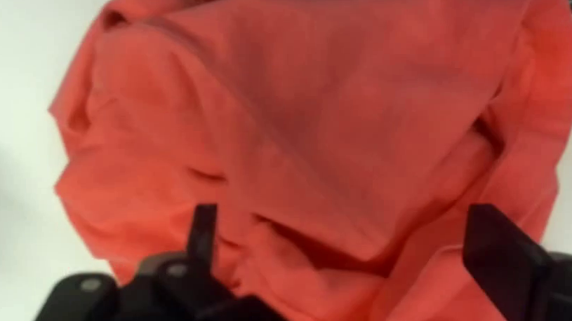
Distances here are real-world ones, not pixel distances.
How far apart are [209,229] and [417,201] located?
120mm

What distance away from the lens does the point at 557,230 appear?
28.0cm

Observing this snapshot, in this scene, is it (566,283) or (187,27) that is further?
(187,27)

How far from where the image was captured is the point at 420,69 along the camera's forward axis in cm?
22.3

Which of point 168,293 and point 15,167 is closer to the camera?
point 168,293

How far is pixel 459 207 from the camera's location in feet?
0.762

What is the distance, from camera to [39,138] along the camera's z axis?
310 mm

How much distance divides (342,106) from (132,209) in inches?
4.28

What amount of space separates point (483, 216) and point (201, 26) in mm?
137

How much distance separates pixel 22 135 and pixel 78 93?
0.278ft

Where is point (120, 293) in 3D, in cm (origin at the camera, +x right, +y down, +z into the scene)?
(-3.7, 3.0, 11.3)

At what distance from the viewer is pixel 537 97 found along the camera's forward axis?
0.779 feet

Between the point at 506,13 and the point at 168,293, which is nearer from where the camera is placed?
the point at 168,293

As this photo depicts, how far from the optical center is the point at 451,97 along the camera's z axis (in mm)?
220

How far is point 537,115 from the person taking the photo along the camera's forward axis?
0.779ft

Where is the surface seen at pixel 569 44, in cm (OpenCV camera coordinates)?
(11.8, -4.9, 22.7)

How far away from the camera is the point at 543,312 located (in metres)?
0.100

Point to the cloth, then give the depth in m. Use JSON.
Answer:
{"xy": [307, 90], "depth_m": 0.226}
